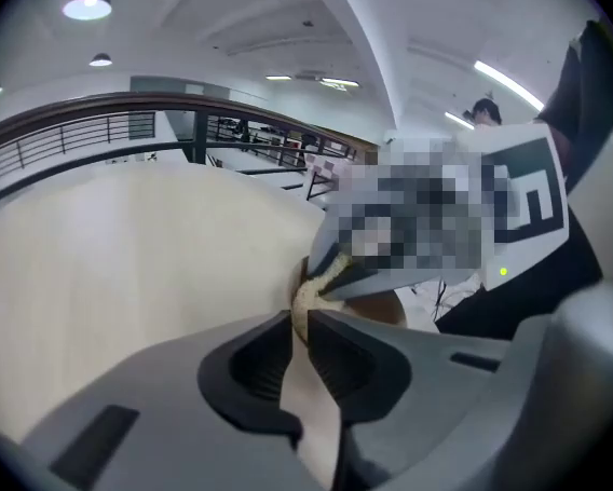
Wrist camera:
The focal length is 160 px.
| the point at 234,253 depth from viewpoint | 0.2 m |
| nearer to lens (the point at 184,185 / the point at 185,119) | the point at 184,185 |
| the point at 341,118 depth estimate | 4.7 m |
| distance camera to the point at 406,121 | 3.9 m |
